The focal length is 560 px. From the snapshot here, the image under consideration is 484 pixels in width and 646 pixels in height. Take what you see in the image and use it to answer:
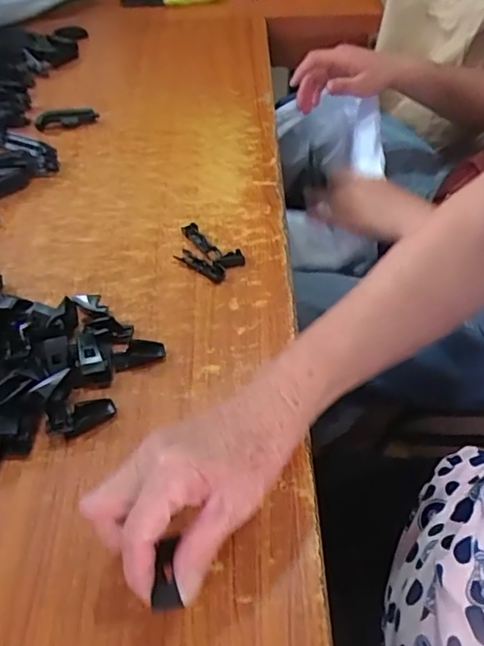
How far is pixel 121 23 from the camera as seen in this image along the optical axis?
2.971 feet

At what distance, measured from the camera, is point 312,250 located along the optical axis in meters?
0.724

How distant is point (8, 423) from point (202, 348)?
159mm

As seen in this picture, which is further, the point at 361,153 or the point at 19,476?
the point at 361,153

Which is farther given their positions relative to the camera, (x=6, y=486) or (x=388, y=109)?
(x=388, y=109)

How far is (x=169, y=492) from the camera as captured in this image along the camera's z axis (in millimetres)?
283

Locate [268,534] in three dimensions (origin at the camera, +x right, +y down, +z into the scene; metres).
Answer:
(0.017, 0.138, 0.355)

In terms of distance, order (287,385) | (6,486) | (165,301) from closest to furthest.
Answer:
(287,385) < (6,486) < (165,301)

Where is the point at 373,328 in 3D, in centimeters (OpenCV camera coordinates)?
(8.1, 0.3, 34.0)

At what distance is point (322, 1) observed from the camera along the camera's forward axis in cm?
110.4

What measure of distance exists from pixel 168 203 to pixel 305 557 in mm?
390

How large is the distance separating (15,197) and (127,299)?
0.664ft

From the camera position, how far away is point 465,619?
27.7 cm

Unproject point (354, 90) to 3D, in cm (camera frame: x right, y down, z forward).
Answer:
(14.8, -30.3, 75.2)

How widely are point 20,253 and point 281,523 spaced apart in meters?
0.365

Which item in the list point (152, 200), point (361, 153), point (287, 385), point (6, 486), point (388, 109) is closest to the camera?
point (287, 385)

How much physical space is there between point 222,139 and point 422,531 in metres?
0.491

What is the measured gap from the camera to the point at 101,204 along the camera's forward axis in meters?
0.599

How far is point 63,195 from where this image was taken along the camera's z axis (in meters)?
0.613

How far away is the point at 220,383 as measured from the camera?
443 mm

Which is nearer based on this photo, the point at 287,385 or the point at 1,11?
the point at 287,385

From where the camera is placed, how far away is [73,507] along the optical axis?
0.377m

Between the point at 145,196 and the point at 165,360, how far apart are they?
22.6 cm
